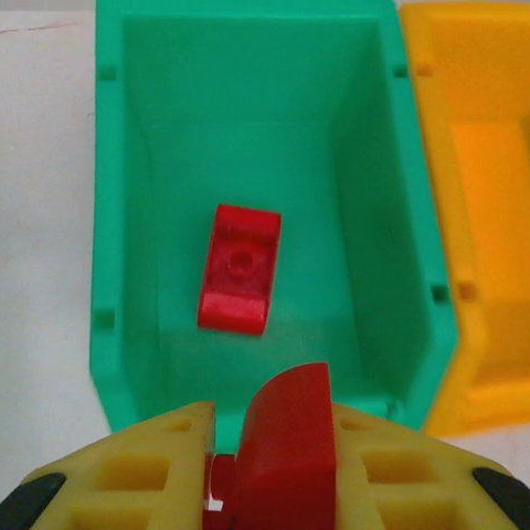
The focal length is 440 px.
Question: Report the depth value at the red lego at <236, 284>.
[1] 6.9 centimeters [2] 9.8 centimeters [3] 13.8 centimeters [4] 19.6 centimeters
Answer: 4

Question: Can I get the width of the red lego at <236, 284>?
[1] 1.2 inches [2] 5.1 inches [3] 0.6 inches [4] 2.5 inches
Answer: 1

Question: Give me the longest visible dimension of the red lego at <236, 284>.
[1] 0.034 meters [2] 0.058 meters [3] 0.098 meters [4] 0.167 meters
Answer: 2

